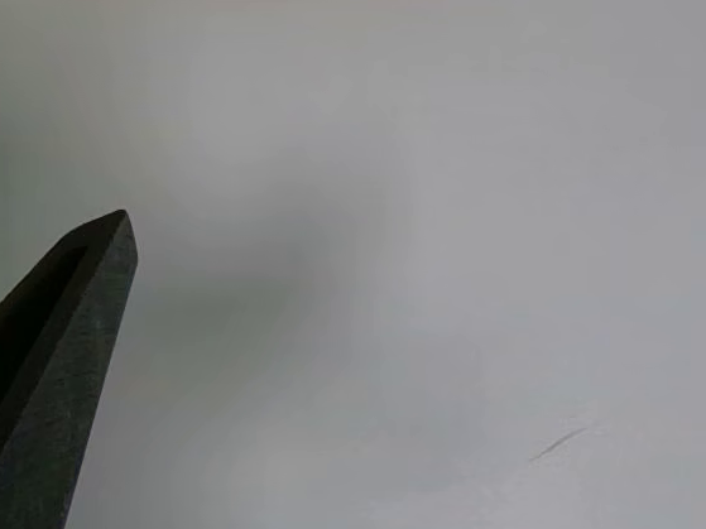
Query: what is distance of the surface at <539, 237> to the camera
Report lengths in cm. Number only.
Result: 30.5
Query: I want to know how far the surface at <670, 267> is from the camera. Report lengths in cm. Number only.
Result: 30.7
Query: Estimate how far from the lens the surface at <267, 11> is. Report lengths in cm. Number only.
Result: 31.2
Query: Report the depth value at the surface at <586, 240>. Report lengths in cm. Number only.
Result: 30.6
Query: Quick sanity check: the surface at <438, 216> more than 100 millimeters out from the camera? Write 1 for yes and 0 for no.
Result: 1
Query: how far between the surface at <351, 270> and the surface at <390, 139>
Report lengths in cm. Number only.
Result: 5.2
